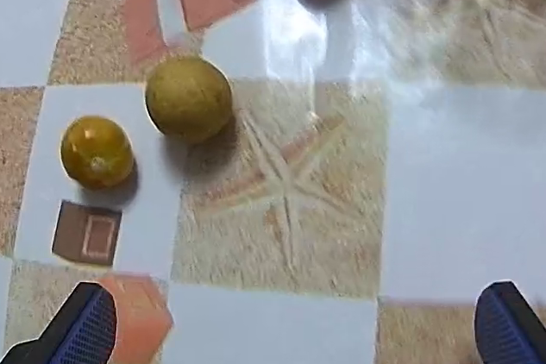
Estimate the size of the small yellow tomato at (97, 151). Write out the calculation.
Physical size ≈ 2.4 cm
Opposite edges: (97, 116), (97, 191)
Size in the image = 191 - 116 = 75 px
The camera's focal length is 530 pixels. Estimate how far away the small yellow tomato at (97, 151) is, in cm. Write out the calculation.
Depth = focal length × physical size / size in the image = 530 × 2.4 / 75 = 17.0 cm
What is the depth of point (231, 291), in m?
0.152
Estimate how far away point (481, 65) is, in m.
0.159
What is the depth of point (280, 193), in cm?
15.8
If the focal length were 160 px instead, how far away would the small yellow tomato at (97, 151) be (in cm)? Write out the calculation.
Depth = focal length × physical size / size in the image = 160 × 2.4 / 75 = 5.1 cm
